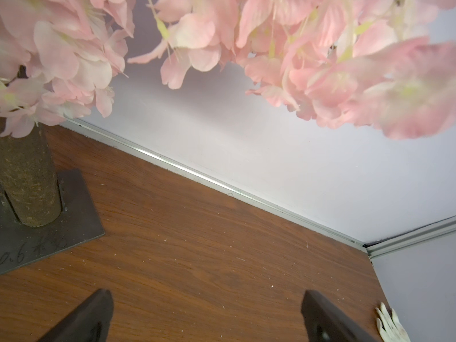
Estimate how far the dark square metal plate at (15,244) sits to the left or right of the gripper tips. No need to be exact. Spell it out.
left: twenty-seven centimetres
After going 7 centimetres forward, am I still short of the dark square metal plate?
yes
